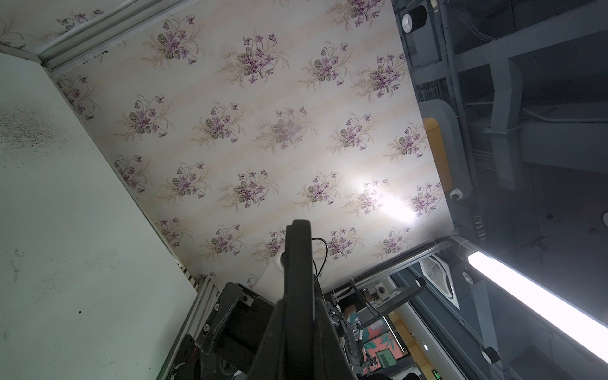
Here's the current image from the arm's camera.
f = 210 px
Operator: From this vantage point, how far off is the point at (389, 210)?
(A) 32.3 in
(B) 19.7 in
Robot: (A)
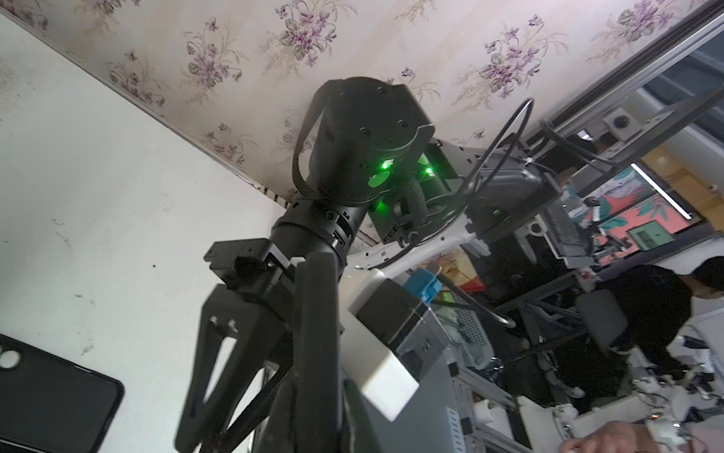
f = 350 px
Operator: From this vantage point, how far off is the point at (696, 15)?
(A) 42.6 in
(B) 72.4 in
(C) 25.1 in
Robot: (C)
